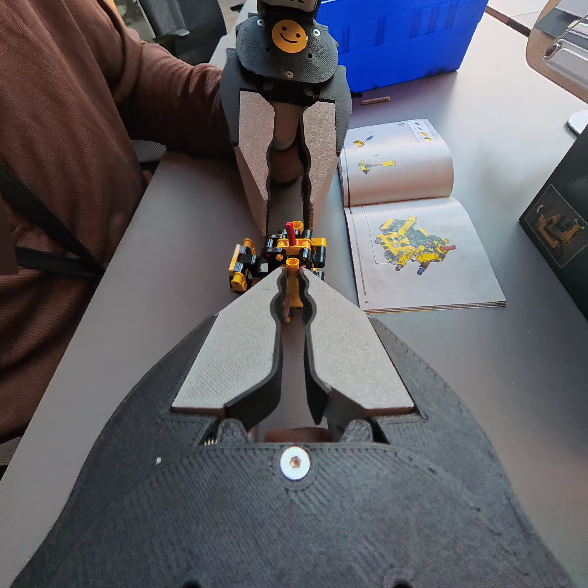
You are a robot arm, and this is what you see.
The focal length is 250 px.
**What's the depth of the model at 286,248 in this frame?
A. 158 mm
B. 238 mm
C. 70 mm
D. 105 mm**
A

**closest to cam between the blue bin at 397,41 and the surface at 65,360?
A. the surface at 65,360
B. the blue bin at 397,41**
A

**how far is it the black box at 560,229 to the blue bin at 397,41
A. 893 mm
B. 339 mm
C. 1451 mm
D. 550 mm**
B

**Looking at this photo, is the surface at 486,298 farther from the camera than the surface at 511,23?
A. No
B. Yes**
A

